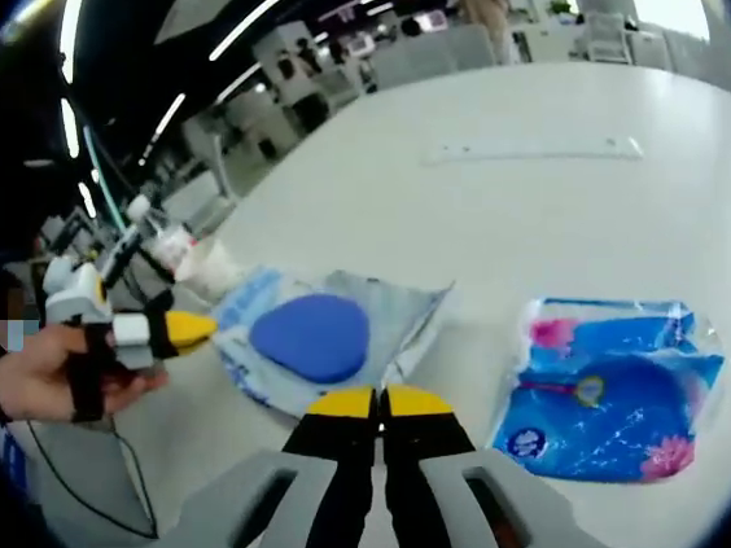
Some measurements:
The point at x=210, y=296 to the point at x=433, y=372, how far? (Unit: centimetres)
22.7 centimetres or so.
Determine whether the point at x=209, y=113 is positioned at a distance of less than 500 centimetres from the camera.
Yes
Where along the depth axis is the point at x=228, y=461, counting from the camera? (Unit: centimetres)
Its depth is about 16.8 centimetres.
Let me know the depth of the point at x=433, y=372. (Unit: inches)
6.3 inches or so.
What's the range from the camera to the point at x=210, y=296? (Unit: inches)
About 10.0 inches from the camera.
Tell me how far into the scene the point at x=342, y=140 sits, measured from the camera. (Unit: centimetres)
Looks like 55.3 centimetres.
